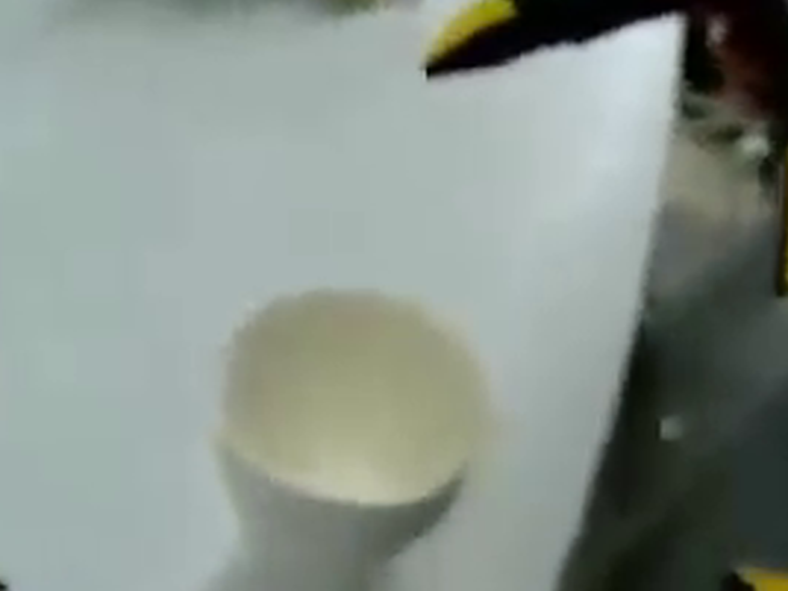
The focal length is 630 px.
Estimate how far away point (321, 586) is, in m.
0.233
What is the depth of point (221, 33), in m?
0.643
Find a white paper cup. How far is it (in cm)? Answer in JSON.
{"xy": [354, 413], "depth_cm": 17.9}
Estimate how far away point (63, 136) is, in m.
0.454
